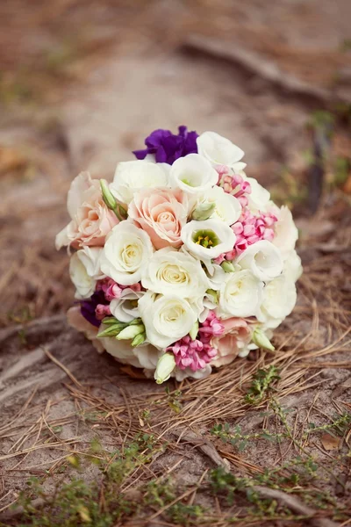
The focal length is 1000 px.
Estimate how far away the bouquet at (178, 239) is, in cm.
91.3
